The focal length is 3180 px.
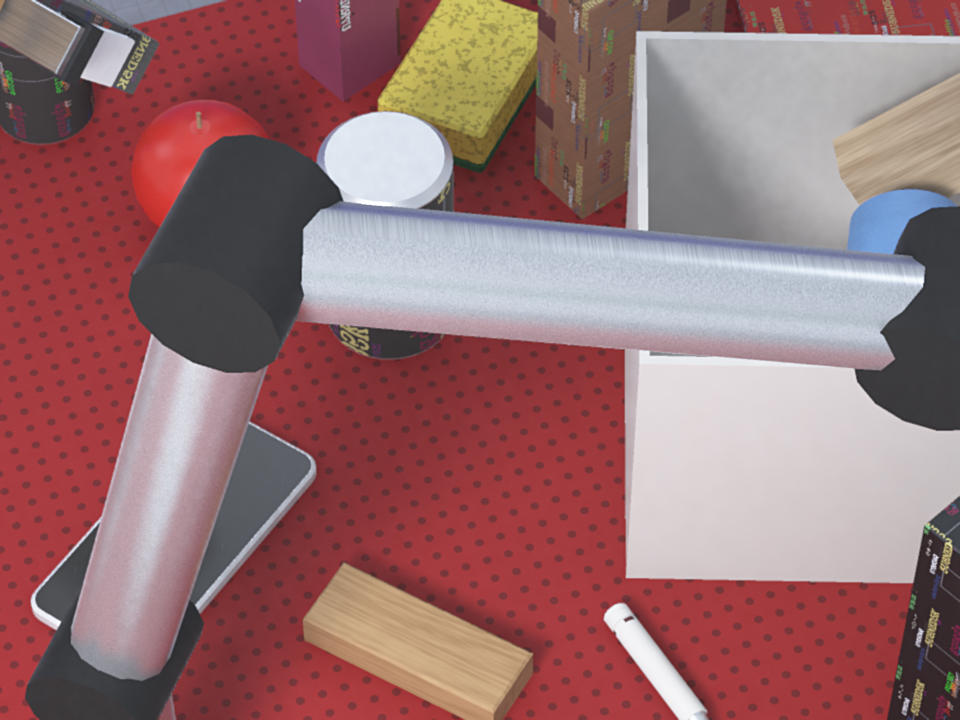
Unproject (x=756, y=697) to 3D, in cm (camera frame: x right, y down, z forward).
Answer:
(13.0, 15.8, 149.3)

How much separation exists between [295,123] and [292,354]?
15.7 cm

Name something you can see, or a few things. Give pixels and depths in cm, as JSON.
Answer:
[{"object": "sponge", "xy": [468, 75], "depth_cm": 169.1}]

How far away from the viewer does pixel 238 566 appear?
60.42 inches

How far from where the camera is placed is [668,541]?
150.9 centimetres

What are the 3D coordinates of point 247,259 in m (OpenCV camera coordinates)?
(-0.075, -0.033, 1.033)

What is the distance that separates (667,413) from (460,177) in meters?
0.30

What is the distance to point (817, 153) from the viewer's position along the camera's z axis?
1.58 metres

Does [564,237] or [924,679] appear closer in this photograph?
[564,237]

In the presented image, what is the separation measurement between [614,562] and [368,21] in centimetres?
34.0

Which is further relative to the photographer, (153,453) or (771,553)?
(771,553)

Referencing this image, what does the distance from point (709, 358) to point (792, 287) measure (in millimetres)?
309

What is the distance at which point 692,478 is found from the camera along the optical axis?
1.47m

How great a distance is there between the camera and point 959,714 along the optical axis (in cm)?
141.8

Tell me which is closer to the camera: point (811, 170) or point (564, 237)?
point (564, 237)

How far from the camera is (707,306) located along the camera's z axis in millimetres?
1085

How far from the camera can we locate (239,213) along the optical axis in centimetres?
104.0

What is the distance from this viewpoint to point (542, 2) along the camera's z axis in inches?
62.21
